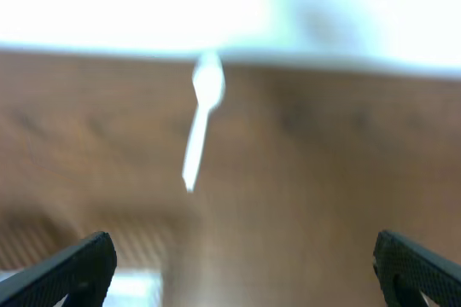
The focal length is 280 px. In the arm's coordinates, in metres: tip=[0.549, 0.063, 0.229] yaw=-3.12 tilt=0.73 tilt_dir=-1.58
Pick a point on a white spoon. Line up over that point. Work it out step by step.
White spoon: pixel (208, 78)
Going straight down, the gripper lands at: (234, 242)
Offset right in the image ≈ -0.036 m
Offset up in the image ≈ 0.212 m
Image right, in the arm's axes = (cos(yaw), sin(yaw)) = (cos(-3.12), sin(-3.12)) = (-1.000, -0.022)
Image up, in the arm's axes = (-sin(yaw), cos(yaw)) = (0.022, -1.000)
Move = offset right × image right + offset up × image up = -0.036 × (-1.000, -0.022) + 0.212 × (0.022, -1.000) = (0.041, -0.211) m
Target = tip + move = (0.549, 0.063) + (0.041, -0.211) = (0.590, -0.148) m
Length of the move = √(0.041² + (-0.211)²) = 0.215 m
Lined up to begin with (within 0.02 m)? 0.215 ≥ 0.02, so no
